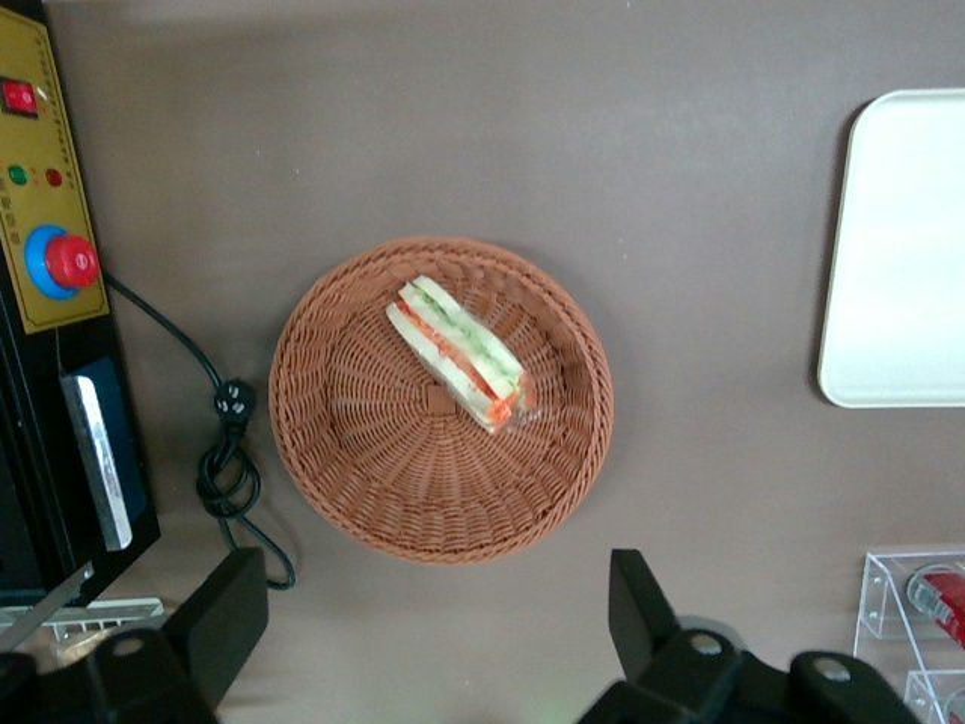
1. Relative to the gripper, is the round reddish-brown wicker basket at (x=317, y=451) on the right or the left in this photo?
left
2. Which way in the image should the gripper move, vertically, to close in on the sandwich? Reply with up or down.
up
